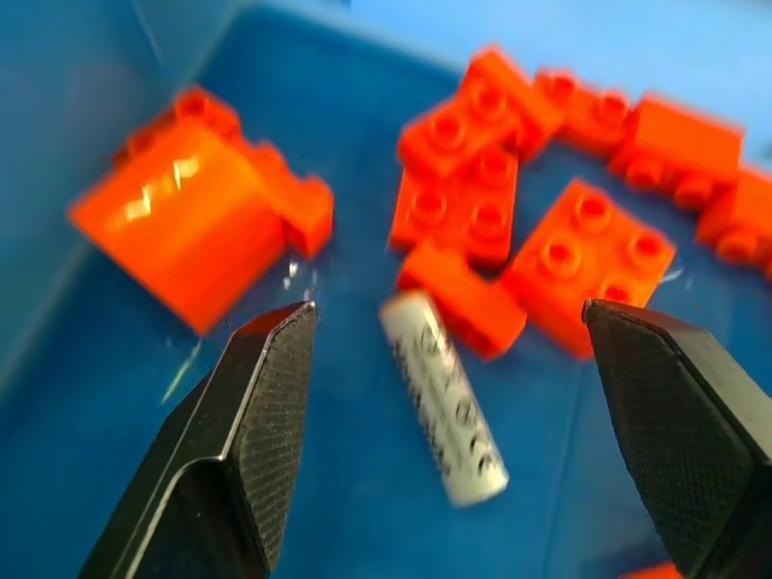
1. For my lab report, what is the width of the small silver-grey metal battery? Use a full sentence.
To fit around the small silver-grey metal battery, the fingers should spread 1.4 centimeters.
2. Roughly how long would you say the small silver-grey metal battery is? Use a full sentence.
In the real world, the longest dimension of the small silver-grey metal battery is about 5.0 centimeters.
3. What depth does the camera see the orange toy brick at? Use a full sentence.
The range from the camera to the orange toy brick is 11.6 centimeters.
